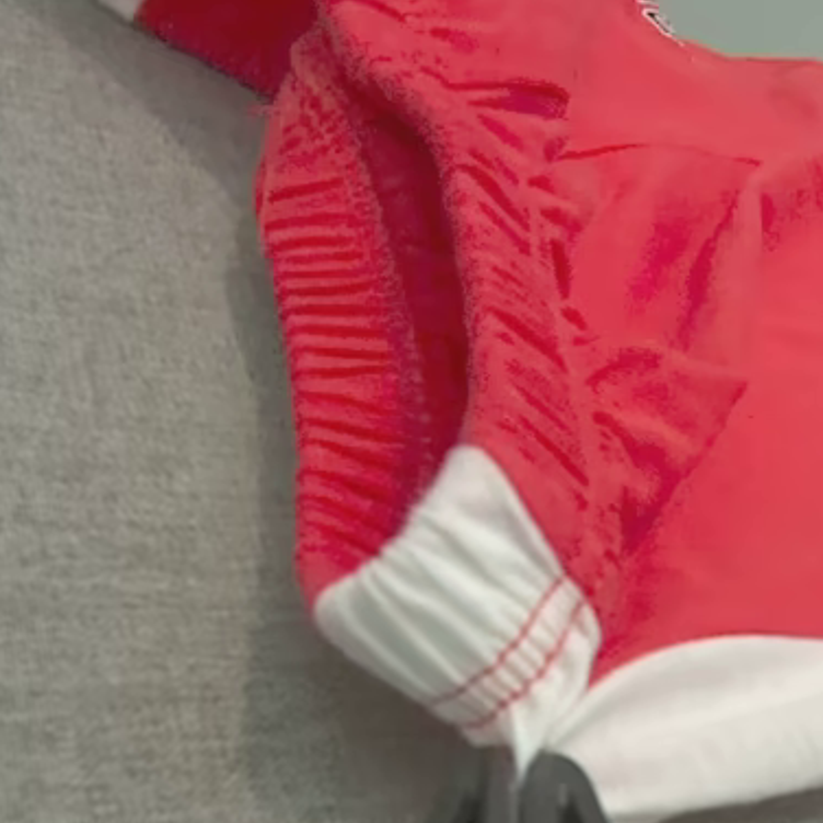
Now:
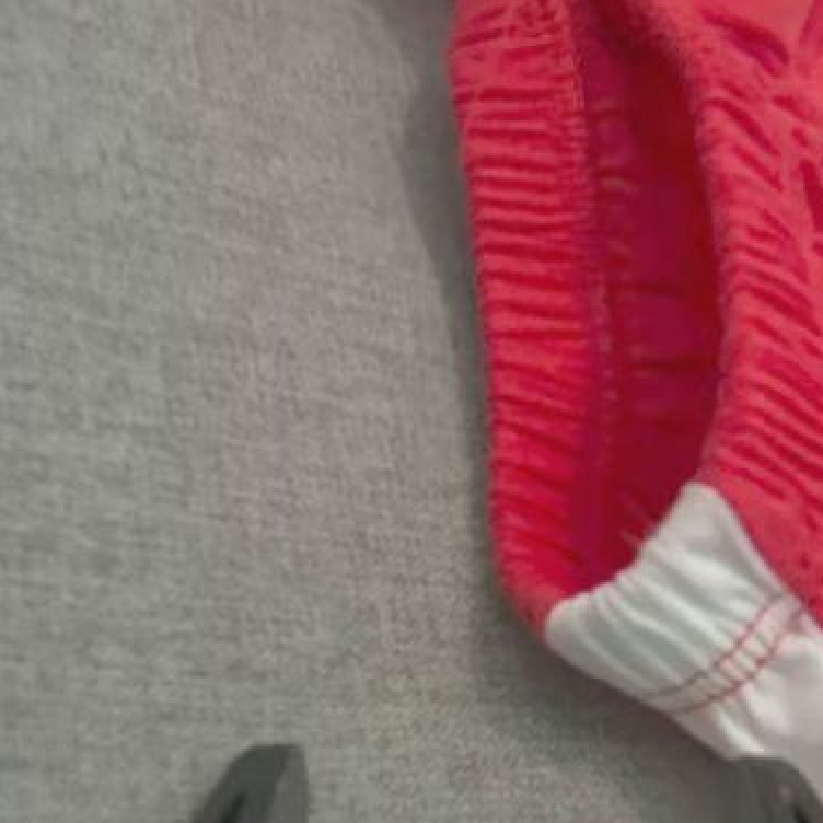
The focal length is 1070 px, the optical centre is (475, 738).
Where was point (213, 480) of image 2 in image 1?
out of view
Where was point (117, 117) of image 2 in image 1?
[8, 460]
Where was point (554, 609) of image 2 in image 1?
moved
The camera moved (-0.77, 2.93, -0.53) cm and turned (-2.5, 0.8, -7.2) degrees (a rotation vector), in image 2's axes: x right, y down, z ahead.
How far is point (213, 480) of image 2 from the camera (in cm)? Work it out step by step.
In image 1: out of view, so can't triangulate
Depth: about 10.7 cm
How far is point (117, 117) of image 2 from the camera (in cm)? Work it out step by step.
In image 1: (8, 460)
Lens distortion: too large to triangulate
Depth: about 12.1 cm
